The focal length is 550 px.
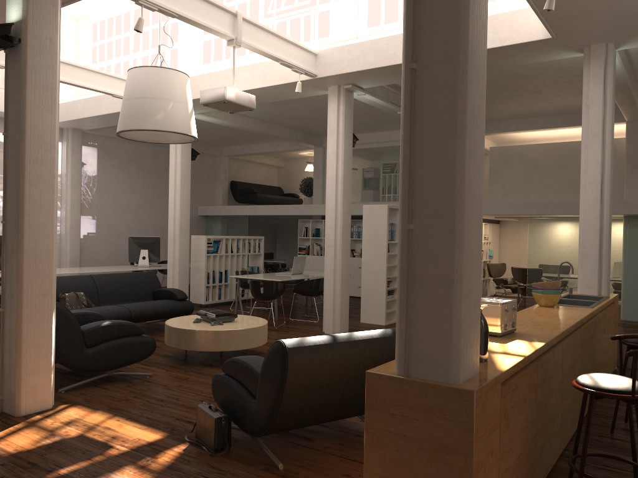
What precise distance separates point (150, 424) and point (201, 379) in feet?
5.76

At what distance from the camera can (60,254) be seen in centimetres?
1658

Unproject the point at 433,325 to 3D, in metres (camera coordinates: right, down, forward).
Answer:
(0.66, 0.50, 3.21)

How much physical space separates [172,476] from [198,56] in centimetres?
1013

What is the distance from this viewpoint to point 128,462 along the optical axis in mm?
4759

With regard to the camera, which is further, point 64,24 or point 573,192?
point 64,24

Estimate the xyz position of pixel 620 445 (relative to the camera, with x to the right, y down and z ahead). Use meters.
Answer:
(2.94, 2.03, 5.40)

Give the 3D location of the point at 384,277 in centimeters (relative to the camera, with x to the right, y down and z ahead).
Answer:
(146, 87, 1236)

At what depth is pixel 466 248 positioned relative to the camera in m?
3.19

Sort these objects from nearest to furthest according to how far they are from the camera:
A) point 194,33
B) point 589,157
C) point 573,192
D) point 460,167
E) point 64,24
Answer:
point 460,167 < point 589,157 < point 194,33 < point 573,192 < point 64,24

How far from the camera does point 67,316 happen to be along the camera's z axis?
668 cm

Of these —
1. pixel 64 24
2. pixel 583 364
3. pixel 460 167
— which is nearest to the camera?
pixel 460 167

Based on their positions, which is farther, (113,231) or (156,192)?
(156,192)

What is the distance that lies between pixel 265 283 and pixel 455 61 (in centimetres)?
890

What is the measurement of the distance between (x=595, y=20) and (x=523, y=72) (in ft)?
11.7

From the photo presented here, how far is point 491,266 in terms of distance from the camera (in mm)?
17939

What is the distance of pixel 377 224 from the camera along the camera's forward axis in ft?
40.9

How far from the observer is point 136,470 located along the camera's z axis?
4.61 m

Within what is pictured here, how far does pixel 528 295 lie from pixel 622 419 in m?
8.76

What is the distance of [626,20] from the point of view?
7.50m

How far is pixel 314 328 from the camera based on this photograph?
38.4 feet

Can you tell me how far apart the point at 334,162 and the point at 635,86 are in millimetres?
6377

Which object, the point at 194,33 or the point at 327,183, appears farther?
the point at 194,33
